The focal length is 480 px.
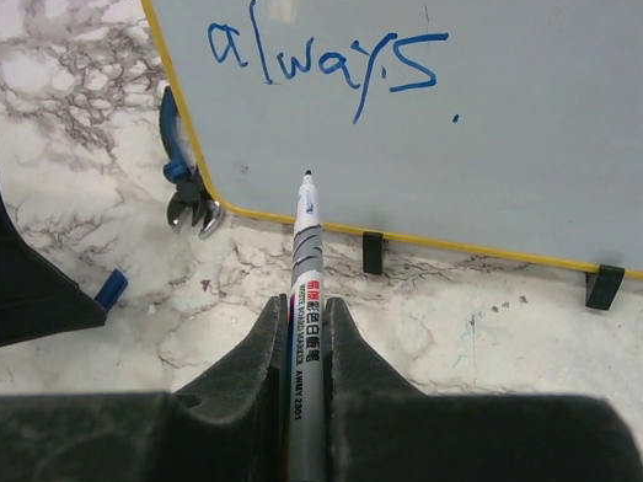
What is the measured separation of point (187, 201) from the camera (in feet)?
1.22

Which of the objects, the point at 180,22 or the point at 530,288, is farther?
the point at 530,288

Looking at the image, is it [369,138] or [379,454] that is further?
[369,138]

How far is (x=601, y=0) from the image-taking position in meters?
0.19

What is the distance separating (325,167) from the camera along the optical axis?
301mm

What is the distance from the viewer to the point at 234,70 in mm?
275

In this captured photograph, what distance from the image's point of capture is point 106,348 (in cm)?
36.1

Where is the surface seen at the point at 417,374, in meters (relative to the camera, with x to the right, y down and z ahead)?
(0.061, 0.084, 0.302)

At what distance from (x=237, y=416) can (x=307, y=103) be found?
0.762 ft

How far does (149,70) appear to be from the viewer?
1.559 feet

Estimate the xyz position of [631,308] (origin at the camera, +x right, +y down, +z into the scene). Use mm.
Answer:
(190, 41, 288)

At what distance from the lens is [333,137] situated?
28.2 centimetres

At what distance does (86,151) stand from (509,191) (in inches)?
14.78

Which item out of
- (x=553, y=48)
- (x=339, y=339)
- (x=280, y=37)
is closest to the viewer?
(x=339, y=339)

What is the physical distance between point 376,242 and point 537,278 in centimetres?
10.7

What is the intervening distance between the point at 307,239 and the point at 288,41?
5.43 inches

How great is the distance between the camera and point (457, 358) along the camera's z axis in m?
0.30

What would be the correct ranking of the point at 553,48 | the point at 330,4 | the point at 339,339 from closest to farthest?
the point at 339,339
the point at 553,48
the point at 330,4

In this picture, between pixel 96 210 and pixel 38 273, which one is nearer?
pixel 38 273

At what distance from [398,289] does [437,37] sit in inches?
6.49

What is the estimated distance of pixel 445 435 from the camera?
0.107ft

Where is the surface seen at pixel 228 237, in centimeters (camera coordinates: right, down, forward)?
(-7.2, -0.2, 37.6)

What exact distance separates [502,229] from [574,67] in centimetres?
10.3
